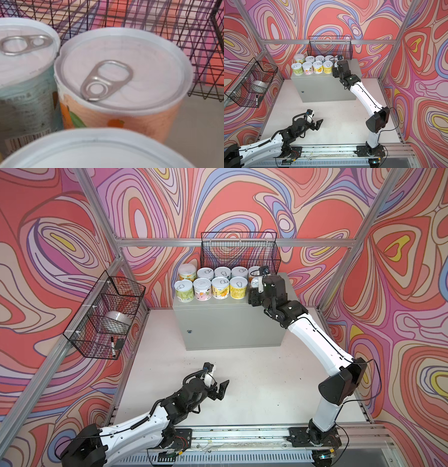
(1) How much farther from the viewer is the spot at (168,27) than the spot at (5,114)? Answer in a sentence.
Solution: The range offset of the spot at (168,27) beyond the spot at (5,114) is 9.7 inches.
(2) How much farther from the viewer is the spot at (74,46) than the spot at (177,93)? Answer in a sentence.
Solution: The range offset of the spot at (74,46) beyond the spot at (177,93) is 0.9 inches.
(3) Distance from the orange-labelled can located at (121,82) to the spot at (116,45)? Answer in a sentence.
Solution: The vector from the spot at (116,45) to the orange-labelled can located at (121,82) has a length of 1.3 inches.
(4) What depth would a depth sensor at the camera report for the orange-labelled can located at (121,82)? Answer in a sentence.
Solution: From the viewpoint of this photo, the orange-labelled can located at (121,82) is 4.2 inches away.
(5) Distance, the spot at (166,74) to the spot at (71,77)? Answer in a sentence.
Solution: The real-world distance between the spot at (166,74) and the spot at (71,77) is approximately 2.0 inches.
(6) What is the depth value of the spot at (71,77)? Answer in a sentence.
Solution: The camera's distance to the spot at (71,77) comes out to 4.3 inches.
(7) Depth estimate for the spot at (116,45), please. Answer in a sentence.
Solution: The picture puts the spot at (116,45) at a depth of 5.2 inches.
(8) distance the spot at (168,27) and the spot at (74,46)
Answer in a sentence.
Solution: From the spot at (168,27) to the spot at (74,46) it is 10.1 inches.
